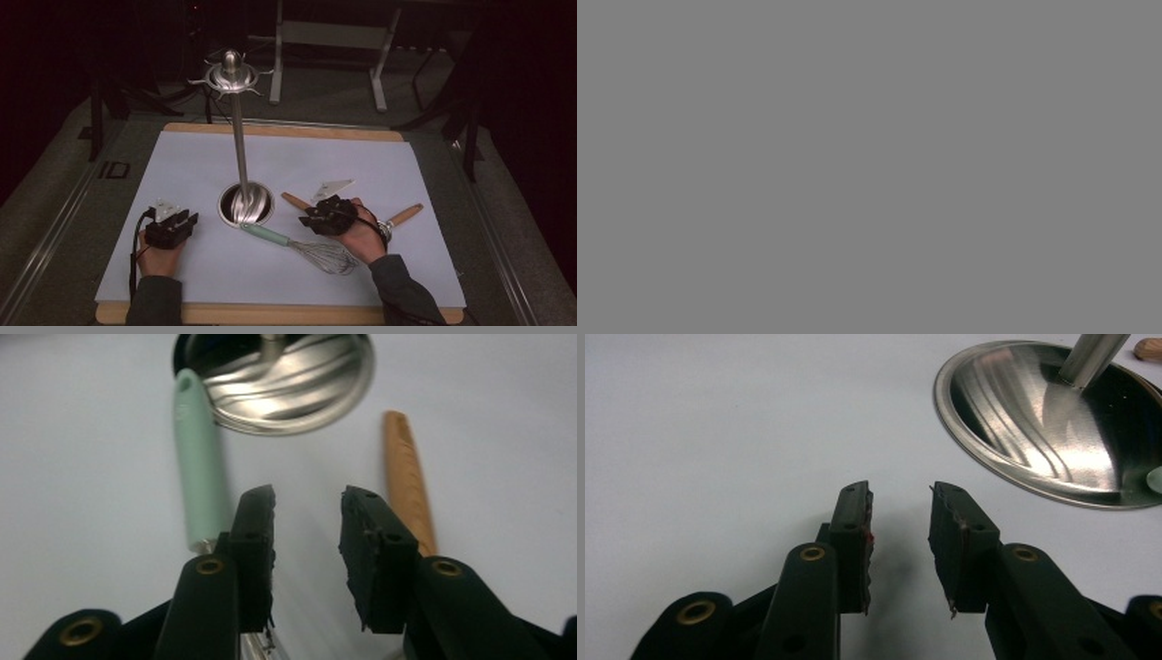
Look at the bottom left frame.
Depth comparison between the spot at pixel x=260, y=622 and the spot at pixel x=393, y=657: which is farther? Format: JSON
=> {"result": "spot at pixel x=393, y=657"}
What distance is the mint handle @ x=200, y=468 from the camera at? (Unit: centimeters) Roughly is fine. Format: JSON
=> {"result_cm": 19}
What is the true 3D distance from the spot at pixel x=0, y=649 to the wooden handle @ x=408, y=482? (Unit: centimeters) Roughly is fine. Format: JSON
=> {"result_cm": 23}
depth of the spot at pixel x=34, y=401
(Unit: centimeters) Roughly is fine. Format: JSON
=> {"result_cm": 22}
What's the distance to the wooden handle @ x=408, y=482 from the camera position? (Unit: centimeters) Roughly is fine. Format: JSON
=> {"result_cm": 18}
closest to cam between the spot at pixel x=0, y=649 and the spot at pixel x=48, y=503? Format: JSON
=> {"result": "spot at pixel x=0, y=649"}
